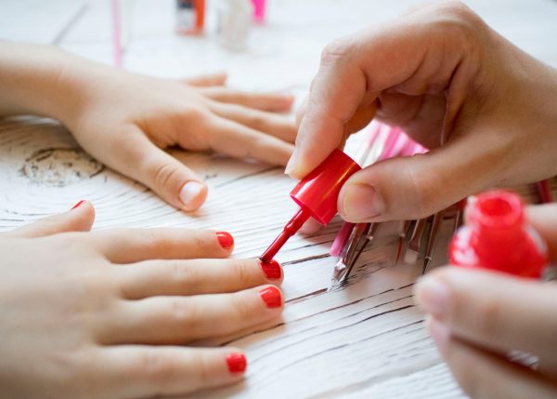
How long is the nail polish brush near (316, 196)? close to 4.7 centimeters
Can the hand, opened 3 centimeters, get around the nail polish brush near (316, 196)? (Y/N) Y
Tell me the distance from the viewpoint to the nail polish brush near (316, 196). Looks like 27.2 centimeters.
